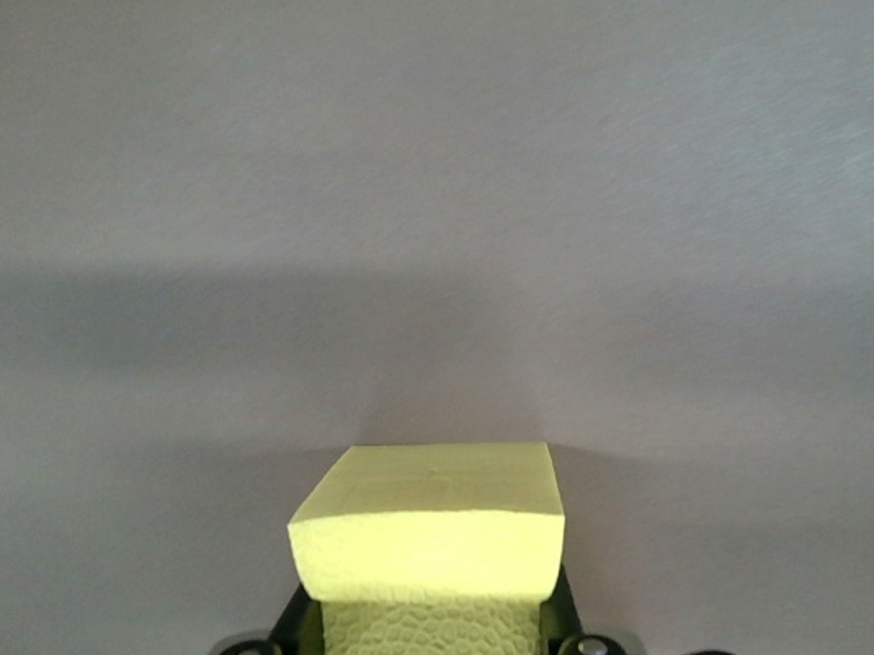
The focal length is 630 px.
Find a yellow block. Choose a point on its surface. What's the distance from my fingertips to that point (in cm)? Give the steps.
Where the fingertips would meet: pixel (435, 593), depth ≈ 16.4 cm
Yellow block: pixel (428, 544), depth ≈ 13.1 cm
Ahead = object depth - fingertip depth = 13.1 - 16.4 = -3.3 cm
Right of the fingertips ≈ 0.1 cm
Down from the fingertips ≈ -2.2 cm
Total distance = sqrt(ahead^2 + right^2 + down^2) = sqrt((-3.3)^2 + 0.1^2 + (-2.2)^2) = 4.0 cm
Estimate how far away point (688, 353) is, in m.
0.183
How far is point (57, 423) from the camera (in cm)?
19.9
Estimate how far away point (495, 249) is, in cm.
18.1
